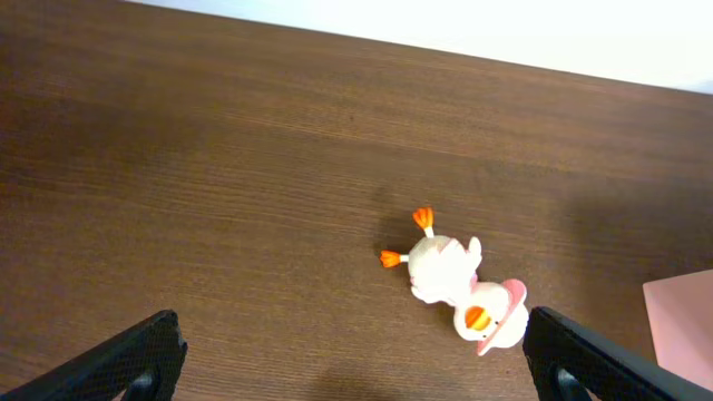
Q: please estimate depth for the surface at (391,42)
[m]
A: 0.449 m.
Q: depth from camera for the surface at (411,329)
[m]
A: 0.316 m.
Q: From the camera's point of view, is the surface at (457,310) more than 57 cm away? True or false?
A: False.
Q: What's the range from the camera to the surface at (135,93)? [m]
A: 0.383 m.
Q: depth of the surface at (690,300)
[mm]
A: 305 mm.
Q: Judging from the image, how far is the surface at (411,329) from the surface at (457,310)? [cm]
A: 4.7 cm.
